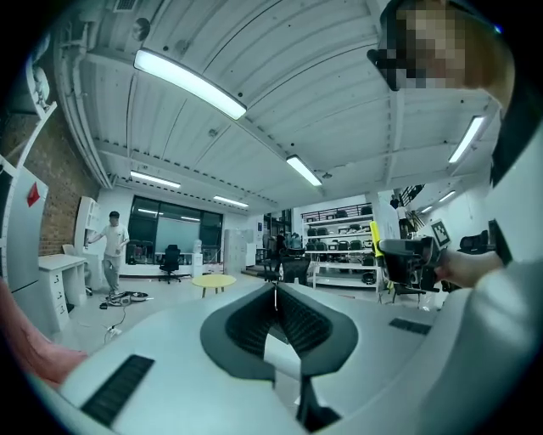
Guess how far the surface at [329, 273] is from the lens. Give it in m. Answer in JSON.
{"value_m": 3.863}
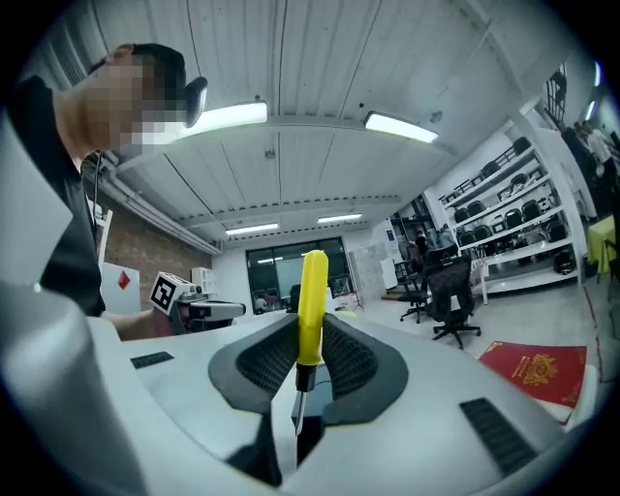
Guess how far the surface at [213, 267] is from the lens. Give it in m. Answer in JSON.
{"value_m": 4.347}
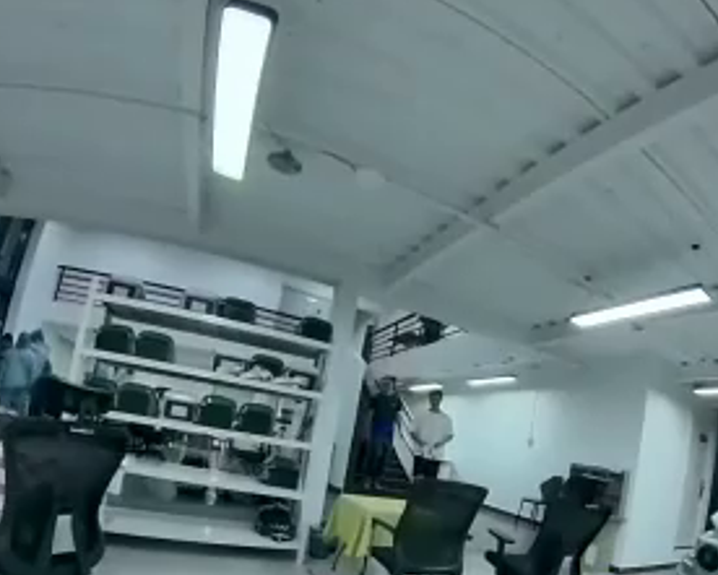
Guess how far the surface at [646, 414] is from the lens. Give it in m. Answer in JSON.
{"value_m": 4.062}
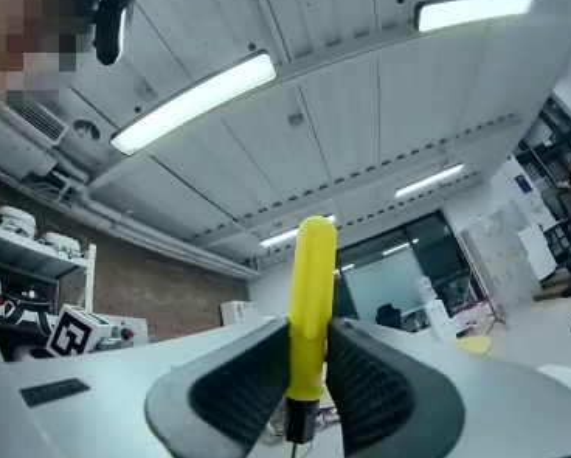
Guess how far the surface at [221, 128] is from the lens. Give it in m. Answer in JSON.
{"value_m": 2.048}
